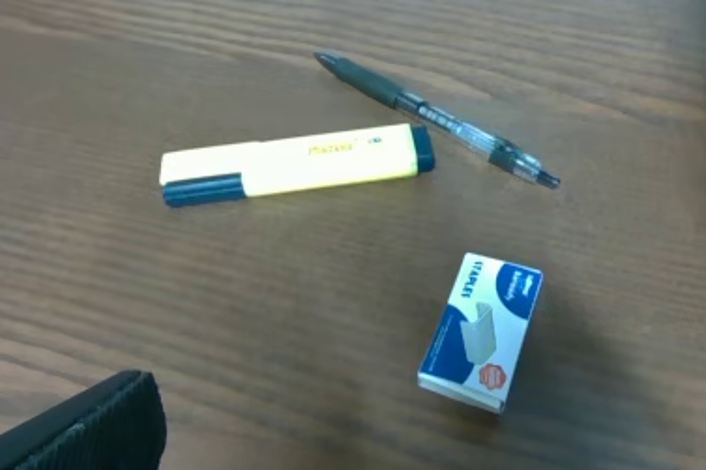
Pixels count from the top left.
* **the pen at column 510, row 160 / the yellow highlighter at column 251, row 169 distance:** 11.3 centimeters
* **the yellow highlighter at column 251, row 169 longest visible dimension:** 11.6 centimeters
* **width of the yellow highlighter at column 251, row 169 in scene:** 2.2 centimeters
